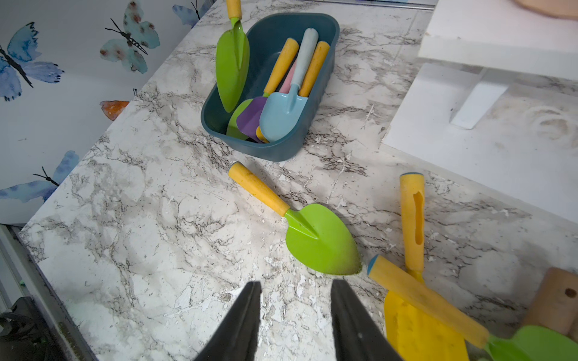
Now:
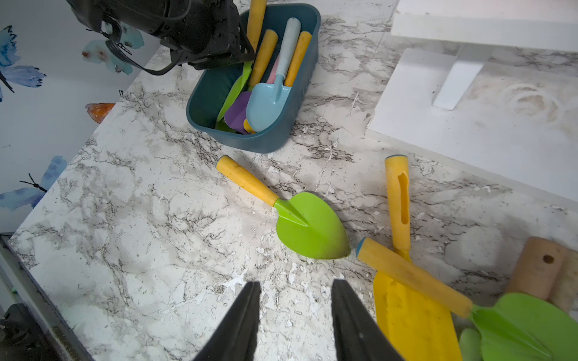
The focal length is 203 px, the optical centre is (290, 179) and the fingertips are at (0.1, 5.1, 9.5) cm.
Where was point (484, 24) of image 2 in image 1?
[519, 52]
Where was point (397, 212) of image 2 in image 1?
[411, 232]
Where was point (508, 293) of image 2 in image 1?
[527, 325]
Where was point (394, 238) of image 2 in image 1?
[407, 257]
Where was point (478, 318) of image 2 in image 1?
[495, 349]
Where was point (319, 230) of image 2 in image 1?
[330, 244]
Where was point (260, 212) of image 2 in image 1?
[270, 220]
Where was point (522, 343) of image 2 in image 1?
out of view
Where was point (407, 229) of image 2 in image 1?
[421, 250]
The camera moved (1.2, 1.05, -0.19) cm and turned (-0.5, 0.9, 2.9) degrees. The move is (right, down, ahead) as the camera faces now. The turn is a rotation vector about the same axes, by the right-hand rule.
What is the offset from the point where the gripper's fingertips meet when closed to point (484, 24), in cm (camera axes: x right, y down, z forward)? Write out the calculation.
In image 1: (519, 52)
Lens distortion: small
Without the rotation = (519, 52) rotated by (0.5, -0.9, -2.9) degrees = (507, 40)
Shift in x = 507 − 484 = 23 px
Pixels from centre = 507 − 290 = 217 px
Depth = (focal length × move right − pixels from centre × move ahead) / shift = (203 × 1.2 − 217 × (-0.19)) / 23 = (243.6 − (-41.23)) / 23 = 284.83 / 23 = 12.4 cm
Right of the camera ≈ 11.9 cm
Down from the camera ≈ -8.9 cm
Offset = (right, down, depth) − fingertips = (11.9, -8.9, 12.4) − (0.1, 5.1, 9.5) = (11.8, -14.0, 2.9) cm
If I closed now, would that point be between the fingertips? no
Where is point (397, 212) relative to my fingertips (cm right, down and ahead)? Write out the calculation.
In image 1: (411, 232)
Lens distortion: small
Without the rotation = (411, 232) rotated by (0.5, -0.9, -2.9) degrees = (409, 224)
Shift in x = 409 − 397 = 12 px
Pixels from centre = 409 − 290 = 119 px
Depth = (focal length × move right − pixels from centre × move ahead) / shift = (203 × 1.2 − 119 × (-0.19)) / 12 = (243.6 − (-22.61)) / 12 = 266.21 / 12 = 22.2 cm
Right of the camera ≈ 11.7 cm
Down from the camera ≈ 3.4 cm
Offset = (right, down, depth) − fingertips = (11.7, 3.4, 22.2) − (0.1, 5.1, 9.5) = (11.6, -1.7, 12.7) cm
If I closed now, would that point be between the fingertips? no
